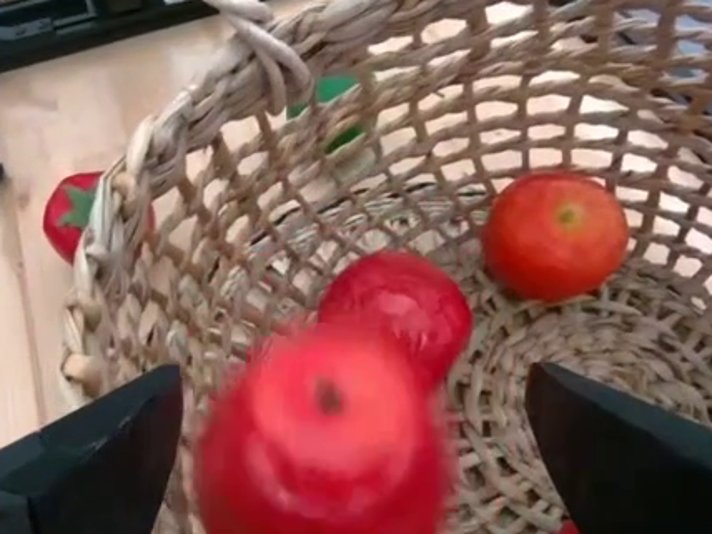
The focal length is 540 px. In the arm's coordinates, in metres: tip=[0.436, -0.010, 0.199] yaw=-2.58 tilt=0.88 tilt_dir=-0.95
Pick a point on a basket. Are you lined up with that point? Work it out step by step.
Basket: pixel (641, 89)
Where the gripper would land, going straight down: (347, 515)
Offset right in the image ≈ 0.142 m
Offset up in the image ≈ 0.167 m
Image right, in the arm's axes = (cos(yaw), sin(yaw)) = (cos(-2.58), sin(-2.58)) = (-0.846, -0.533)
Image up, in the arm's axes = (-sin(yaw), cos(yaw)) = (0.533, -0.846)
Move = offset right × image right + offset up × image up = 0.142 × (-0.846, -0.533) + 0.167 × (0.533, -0.846) = (-0.031, -0.217) m
Target = tip + move = (0.436, -0.010) + (-0.031, -0.217) = (0.405, -0.227) m
Distance to move = √((-0.031)² + (-0.217)²) = 0.219 m
Lined up (within 0.02 m)? 0.219 ≥ 0.02, so no
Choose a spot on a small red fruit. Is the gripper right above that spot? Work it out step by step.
Small red fruit: pixel (556, 228)
Where the gripper would land, going straight down: (347, 515)
Offset right in the image ≈ 0.114 m
Offset up in the image ≈ 0.133 m
Image right, in the arm's axes = (cos(yaw), sin(yaw)) = (cos(-2.58), sin(-2.58)) = (-0.846, -0.533)
Image up, in the arm's axes = (-sin(yaw), cos(yaw)) = (0.533, -0.846)
Move = offset right × image right + offset up × image up = 0.114 × (-0.846, -0.533) + 0.133 × (0.533, -0.846) = (-0.026, -0.173) m
Target = tip + move = (0.436, -0.010) + (-0.026, -0.173) = (0.410, -0.183) m
Distance to move = √((-0.026)² + (-0.173)²) = 0.175 m
Lined up (within 0.02 m)? 0.175 ≥ 0.02, so no
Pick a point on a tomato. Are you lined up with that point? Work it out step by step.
Tomato: pixel (69, 207)
Where the gripper would land, going straight down: (347, 515)
Offset right in the image ≈ -0.159 m
Offset up in the image ≈ 0.163 m
Image right, in the arm's axes = (cos(yaw), sin(yaw)) = (cos(-2.58), sin(-2.58)) = (-0.846, -0.533)
Image up, in the arm's axes = (-sin(yaw), cos(yaw)) = (0.533, -0.846)
Move = offset right × image right + offset up × image up = -0.159 × (-0.846, -0.533) + 0.163 × (0.533, -0.846) = (0.221, -0.053) m
Target = tip + move = (0.436, -0.010) + (0.221, -0.053) = (0.657, -0.063) m
Distance to move = √(0.221² + (-0.053)²) = 0.227 m
Lined up (within 0.02 m)? 0.227 ≥ 0.02, so no
